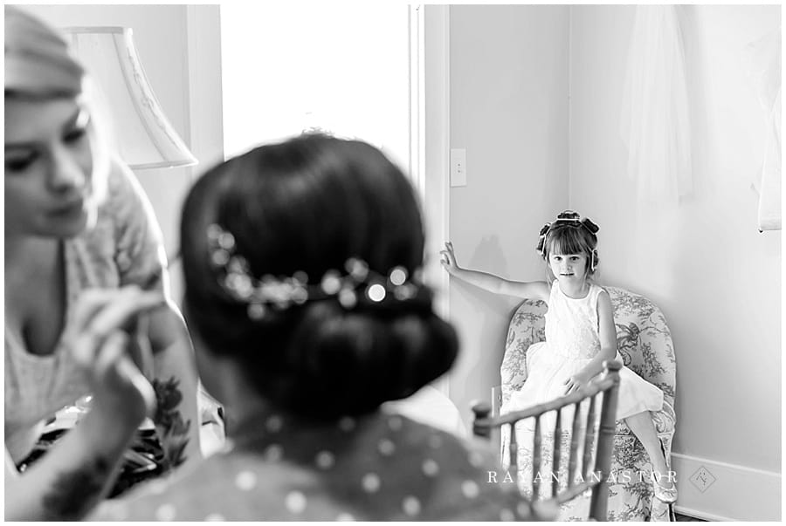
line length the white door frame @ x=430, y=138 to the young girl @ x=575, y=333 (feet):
2.4
